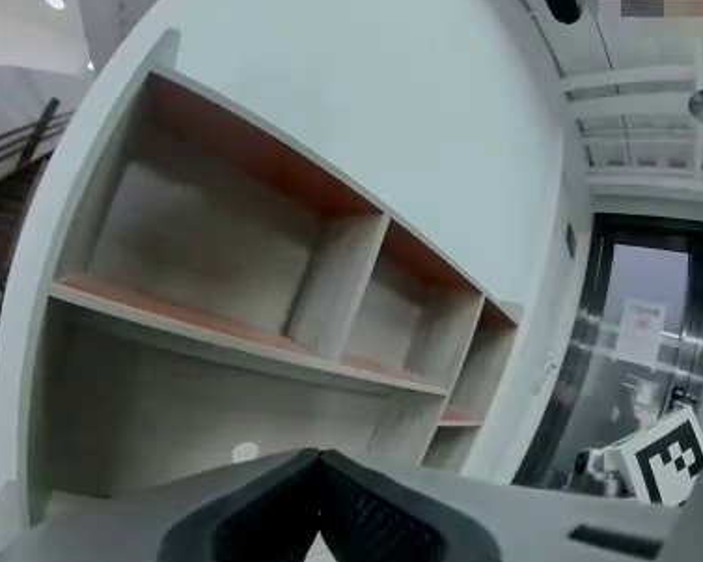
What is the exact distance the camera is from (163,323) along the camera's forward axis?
0.216 metres

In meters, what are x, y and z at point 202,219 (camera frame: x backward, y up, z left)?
(-0.348, 0.088, 0.199)

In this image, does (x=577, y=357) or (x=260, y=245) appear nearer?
(x=260, y=245)

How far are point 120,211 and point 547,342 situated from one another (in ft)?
6.597

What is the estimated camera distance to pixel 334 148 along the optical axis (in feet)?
1.507

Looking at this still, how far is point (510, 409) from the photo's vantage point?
1.316 meters

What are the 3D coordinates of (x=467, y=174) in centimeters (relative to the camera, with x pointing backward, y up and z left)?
(-70.4, 27.9, -30.1)

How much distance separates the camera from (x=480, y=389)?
2.328 feet

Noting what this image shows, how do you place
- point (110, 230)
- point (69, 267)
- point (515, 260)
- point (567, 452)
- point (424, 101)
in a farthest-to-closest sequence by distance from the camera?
point (567, 452) → point (515, 260) → point (424, 101) → point (110, 230) → point (69, 267)

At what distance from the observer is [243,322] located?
39.6cm

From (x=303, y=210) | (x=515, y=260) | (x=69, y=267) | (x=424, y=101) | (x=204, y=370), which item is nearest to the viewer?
(x=69, y=267)

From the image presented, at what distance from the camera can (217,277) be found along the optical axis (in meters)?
0.367

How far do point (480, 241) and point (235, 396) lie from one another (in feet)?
2.378

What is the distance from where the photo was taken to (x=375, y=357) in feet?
1.884

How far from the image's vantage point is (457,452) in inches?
26.60

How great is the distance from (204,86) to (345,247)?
0.849 feet

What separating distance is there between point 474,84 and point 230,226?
79.0 centimetres

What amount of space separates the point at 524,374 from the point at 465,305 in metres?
1.151

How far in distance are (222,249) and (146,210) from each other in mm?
114

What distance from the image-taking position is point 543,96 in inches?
43.07

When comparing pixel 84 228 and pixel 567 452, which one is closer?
pixel 84 228

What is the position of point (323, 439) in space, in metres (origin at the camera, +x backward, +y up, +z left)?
(-0.512, -0.322, 0.053)

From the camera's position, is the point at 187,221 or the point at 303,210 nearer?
the point at 187,221
